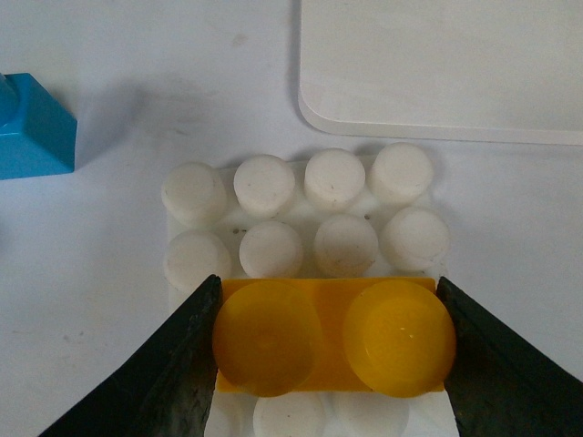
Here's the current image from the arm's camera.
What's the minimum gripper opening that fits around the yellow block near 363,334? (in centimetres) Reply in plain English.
Side to side, the width of the yellow block near 363,334 is about 2.8 centimetres.
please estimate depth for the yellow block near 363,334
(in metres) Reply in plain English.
The distance from the camera to the yellow block near 363,334 is 0.082 metres.
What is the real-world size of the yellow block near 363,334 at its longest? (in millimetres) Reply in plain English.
At full length, the yellow block near 363,334 measures close to 55 millimetres.
